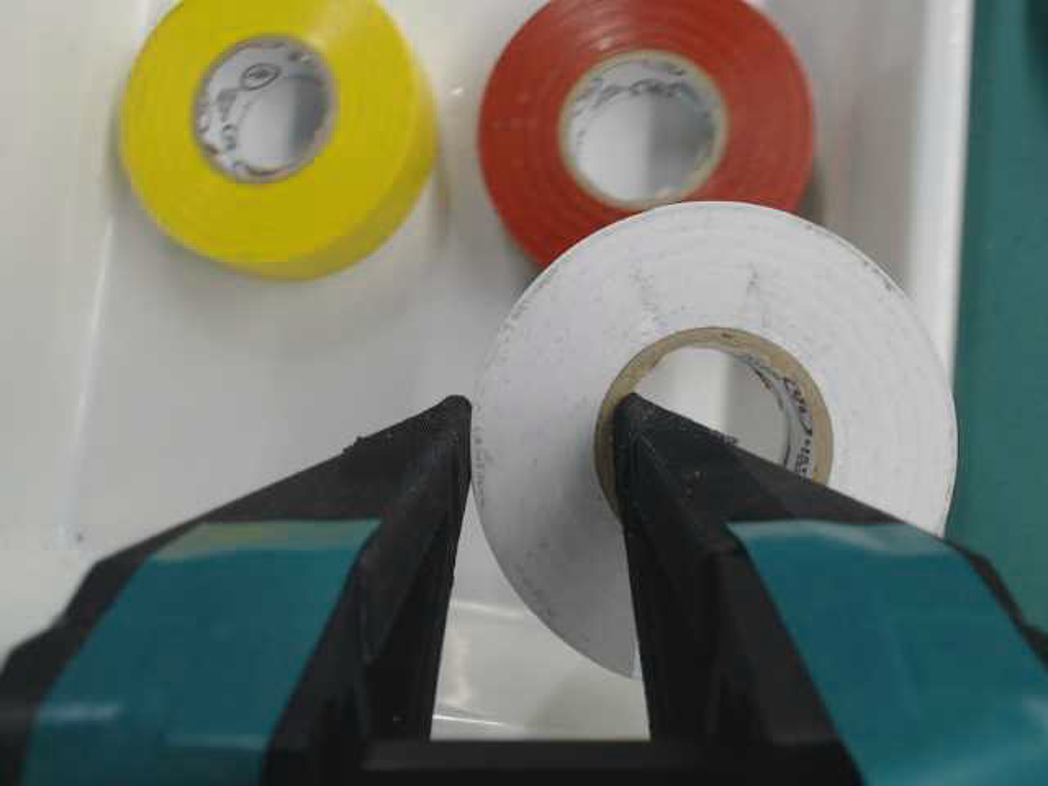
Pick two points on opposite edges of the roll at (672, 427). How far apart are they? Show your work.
Actual span ≈ 7.0 cm
Opposite edges: (481, 517), (916, 313)
Apparent span = √((916 - 481)² + (517 - 313)²) = 480 px
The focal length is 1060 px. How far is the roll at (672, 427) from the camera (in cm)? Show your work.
Distance from the camera = focal length · actual span / apparent span = 1060 · 7.0 / 480 = 15.5 cm
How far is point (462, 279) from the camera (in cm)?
25.7
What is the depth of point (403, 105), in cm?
24.6
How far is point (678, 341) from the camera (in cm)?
15.5
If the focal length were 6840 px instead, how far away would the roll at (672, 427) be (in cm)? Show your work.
Distance from the camera = focal length · actual span / apparent span = 6840 · 7.0 / 480 = 99.8 cm
